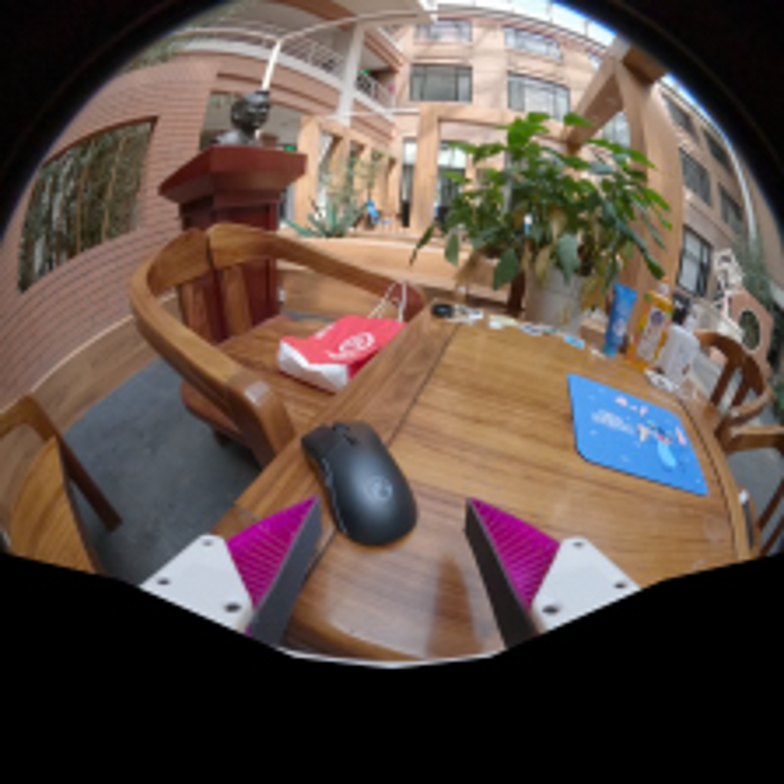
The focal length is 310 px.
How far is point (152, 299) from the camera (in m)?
0.438
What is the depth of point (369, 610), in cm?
15.5
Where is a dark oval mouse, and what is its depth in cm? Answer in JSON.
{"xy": [372, 498], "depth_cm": 20.2}
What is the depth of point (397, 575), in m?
0.178
